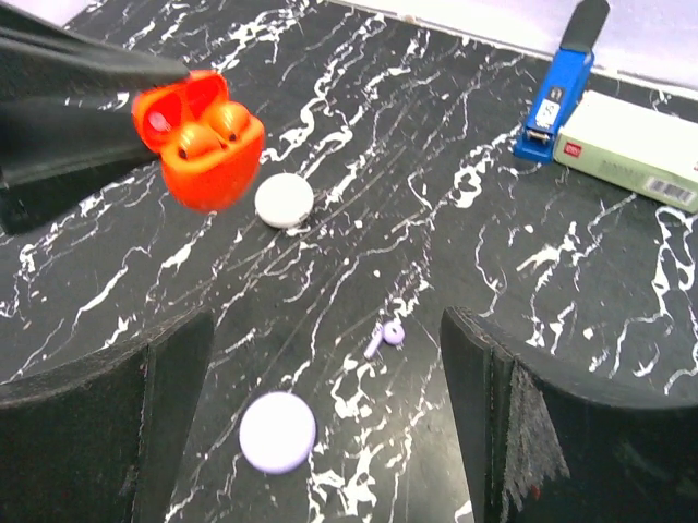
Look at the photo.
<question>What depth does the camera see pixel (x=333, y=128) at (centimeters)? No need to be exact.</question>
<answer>approx. 41 centimeters</answer>
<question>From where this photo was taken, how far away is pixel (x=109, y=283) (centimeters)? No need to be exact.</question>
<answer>approx. 36 centimeters</answer>
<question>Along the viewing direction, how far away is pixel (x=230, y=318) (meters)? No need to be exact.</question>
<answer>approx. 0.33 meters</answer>
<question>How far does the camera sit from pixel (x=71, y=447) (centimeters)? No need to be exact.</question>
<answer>approx. 7 centimeters</answer>
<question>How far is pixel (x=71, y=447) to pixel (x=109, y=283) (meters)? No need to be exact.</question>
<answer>approx. 0.33 meters</answer>
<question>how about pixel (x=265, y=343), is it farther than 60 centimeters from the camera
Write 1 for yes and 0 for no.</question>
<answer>0</answer>
